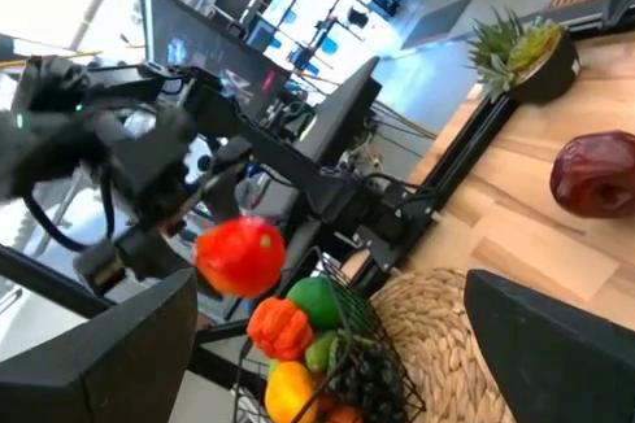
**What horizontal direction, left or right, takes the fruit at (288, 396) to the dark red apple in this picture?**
Right.

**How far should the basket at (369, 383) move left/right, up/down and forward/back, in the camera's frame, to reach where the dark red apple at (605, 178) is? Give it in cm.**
Right 17.6 cm / up 19.7 cm / back 8.2 cm.

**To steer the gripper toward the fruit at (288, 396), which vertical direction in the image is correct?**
Down.

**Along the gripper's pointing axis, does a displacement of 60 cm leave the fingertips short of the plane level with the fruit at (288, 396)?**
No.

